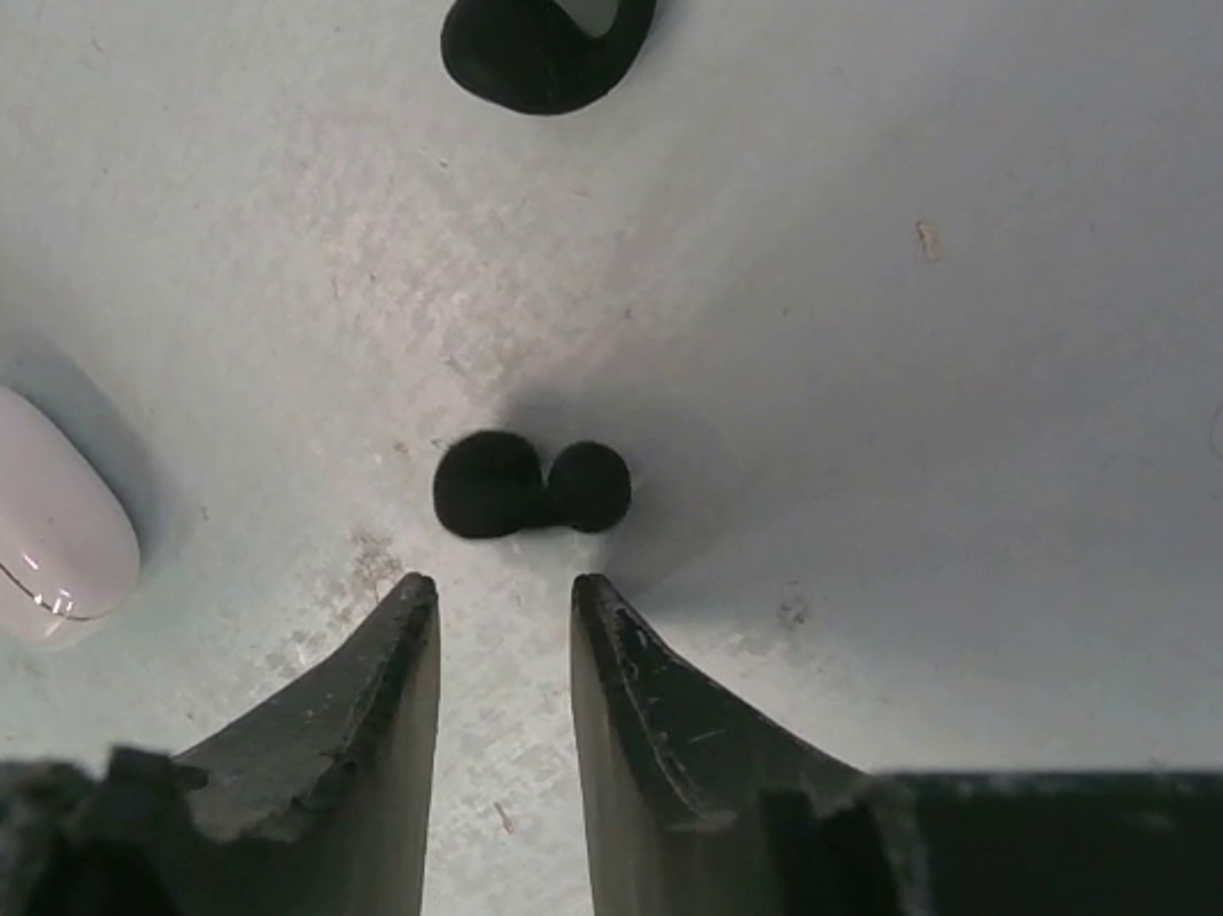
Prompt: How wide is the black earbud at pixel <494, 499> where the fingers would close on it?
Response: 12 millimetres

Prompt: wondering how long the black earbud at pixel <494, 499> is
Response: 28 millimetres

